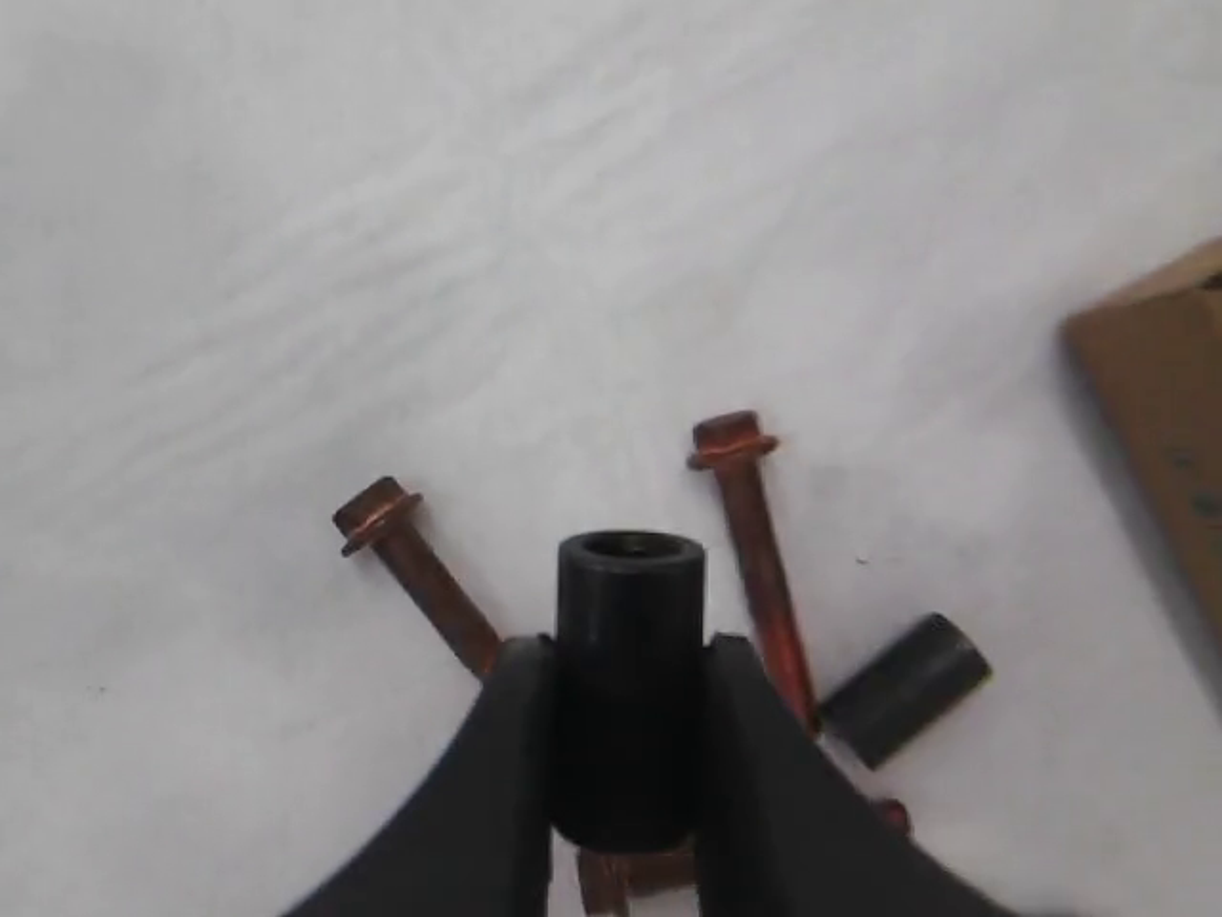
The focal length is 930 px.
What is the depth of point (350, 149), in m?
0.20
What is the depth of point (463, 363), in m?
0.20
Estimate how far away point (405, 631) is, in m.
0.21
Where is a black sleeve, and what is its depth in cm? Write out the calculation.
Position in the image: (631, 591)
Endpoints: (625, 853), (631, 530)
Size in pixels = √((631 - 625)² + (853 - 530)²) = 323 px
Real size ≈ 3.8 cm
Depth = focal length × real size / size in pixels = 930 × 3.8 / 323 = 10.9 cm
